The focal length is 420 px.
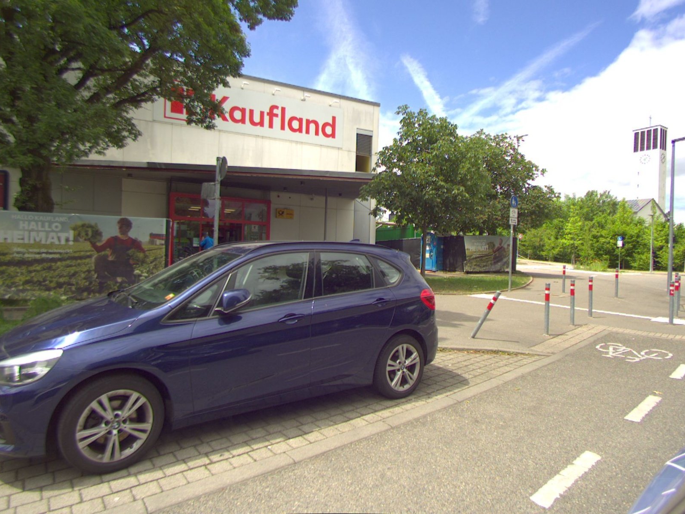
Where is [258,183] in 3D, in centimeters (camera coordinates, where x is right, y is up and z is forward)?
(-435, 368, 2190)

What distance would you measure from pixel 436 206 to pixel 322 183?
8.34 m

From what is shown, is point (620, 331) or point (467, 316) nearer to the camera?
point (620, 331)

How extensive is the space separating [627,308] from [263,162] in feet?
61.3

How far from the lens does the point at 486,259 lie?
2298 cm

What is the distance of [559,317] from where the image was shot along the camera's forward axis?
946 cm

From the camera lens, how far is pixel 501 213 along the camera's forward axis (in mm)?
20966

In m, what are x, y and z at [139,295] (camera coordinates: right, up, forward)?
(-1.65, -0.30, 3.44)

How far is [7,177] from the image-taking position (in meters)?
18.9

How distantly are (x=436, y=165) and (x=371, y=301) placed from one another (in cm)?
1414

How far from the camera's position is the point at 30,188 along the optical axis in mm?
13423

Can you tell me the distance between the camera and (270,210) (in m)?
24.3

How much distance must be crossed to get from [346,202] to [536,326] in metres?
18.9

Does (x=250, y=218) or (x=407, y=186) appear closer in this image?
(x=407, y=186)

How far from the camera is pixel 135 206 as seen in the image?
2129 centimetres

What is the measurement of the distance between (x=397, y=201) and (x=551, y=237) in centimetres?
4325

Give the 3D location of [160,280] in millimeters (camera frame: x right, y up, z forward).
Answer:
(-1904, -238, 4421)

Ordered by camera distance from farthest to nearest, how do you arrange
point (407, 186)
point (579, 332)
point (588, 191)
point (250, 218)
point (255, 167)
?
1. point (588, 191)
2. point (250, 218)
3. point (255, 167)
4. point (407, 186)
5. point (579, 332)

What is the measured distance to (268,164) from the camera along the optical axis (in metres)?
24.1

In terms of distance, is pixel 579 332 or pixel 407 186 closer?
pixel 579 332

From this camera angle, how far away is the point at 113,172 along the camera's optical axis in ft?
66.5

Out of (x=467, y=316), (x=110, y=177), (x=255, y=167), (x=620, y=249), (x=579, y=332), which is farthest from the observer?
(x=620, y=249)

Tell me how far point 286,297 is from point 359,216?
899 inches
